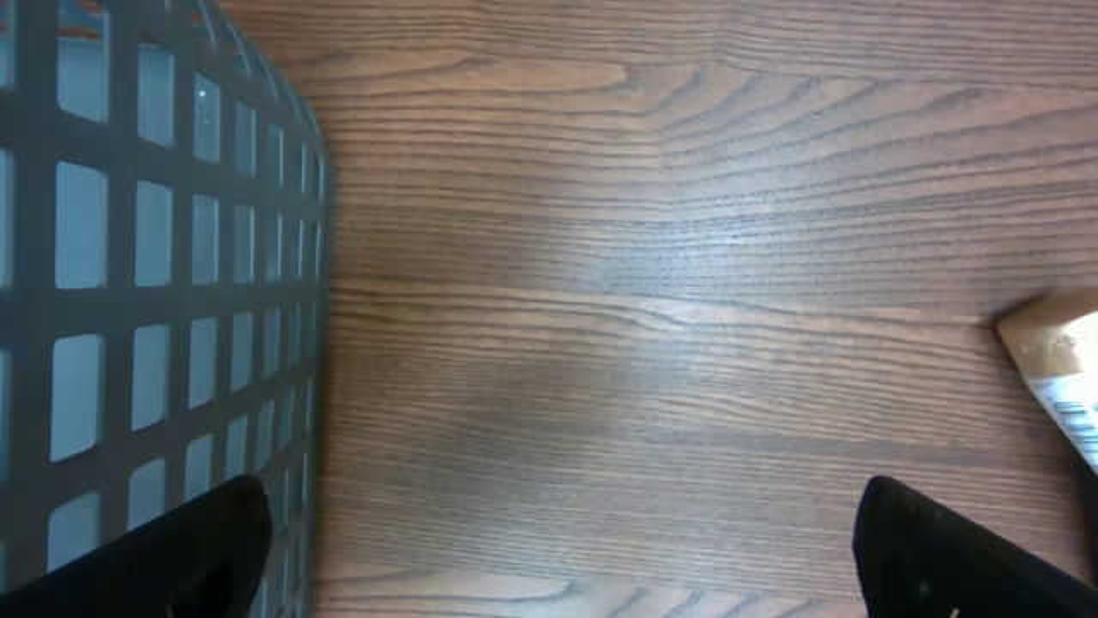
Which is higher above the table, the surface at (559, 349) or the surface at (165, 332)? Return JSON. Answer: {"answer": "surface at (165, 332)"}
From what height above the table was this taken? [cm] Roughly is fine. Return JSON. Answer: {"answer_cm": 31}
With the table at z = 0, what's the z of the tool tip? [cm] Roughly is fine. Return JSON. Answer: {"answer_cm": 21}
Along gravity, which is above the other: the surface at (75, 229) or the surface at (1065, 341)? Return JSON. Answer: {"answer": "surface at (75, 229)"}
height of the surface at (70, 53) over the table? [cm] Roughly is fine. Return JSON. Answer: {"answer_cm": 19}
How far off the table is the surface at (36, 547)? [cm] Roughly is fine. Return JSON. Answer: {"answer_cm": 20}
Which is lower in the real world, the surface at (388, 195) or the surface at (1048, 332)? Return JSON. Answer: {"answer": "surface at (388, 195)"}
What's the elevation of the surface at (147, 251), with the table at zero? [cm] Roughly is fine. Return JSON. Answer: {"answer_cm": 17}
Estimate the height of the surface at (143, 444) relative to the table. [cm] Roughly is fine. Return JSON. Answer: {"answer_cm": 17}
